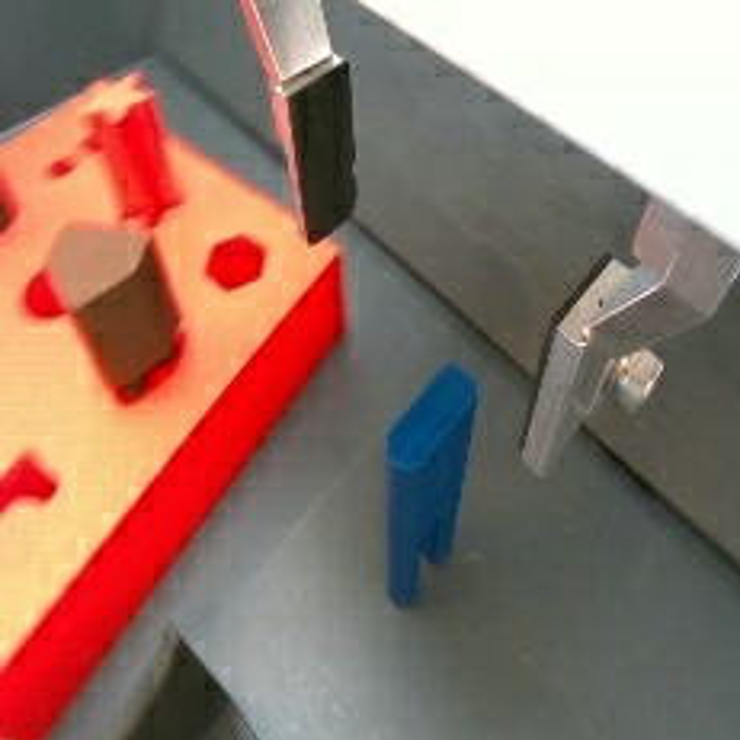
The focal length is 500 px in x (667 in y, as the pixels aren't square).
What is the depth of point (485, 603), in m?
0.248
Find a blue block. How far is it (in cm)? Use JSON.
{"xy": [427, 450], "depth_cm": 16.9}
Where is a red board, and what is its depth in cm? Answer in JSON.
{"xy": [136, 482], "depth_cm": 21.7}
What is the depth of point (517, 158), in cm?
30.0
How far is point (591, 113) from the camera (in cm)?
7.5
